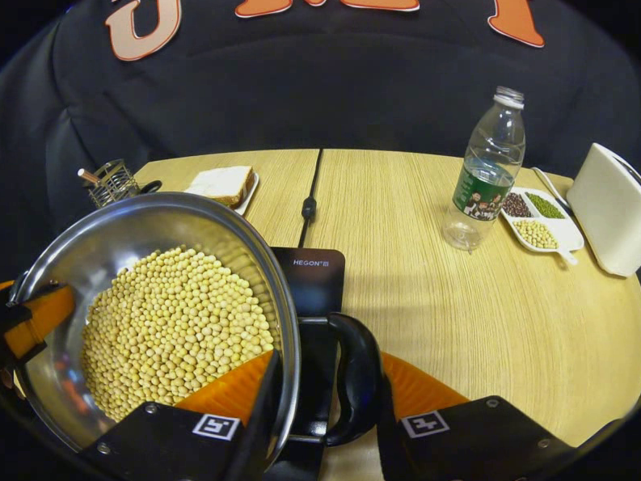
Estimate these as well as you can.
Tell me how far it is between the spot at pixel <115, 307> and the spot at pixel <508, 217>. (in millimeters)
561 mm
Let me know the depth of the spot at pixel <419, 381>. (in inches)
3.8 in
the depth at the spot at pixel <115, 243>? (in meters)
0.208 m
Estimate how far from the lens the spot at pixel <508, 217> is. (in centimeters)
37.7 cm
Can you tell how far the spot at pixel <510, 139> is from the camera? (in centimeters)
21.7 cm
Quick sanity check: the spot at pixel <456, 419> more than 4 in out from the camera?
nope
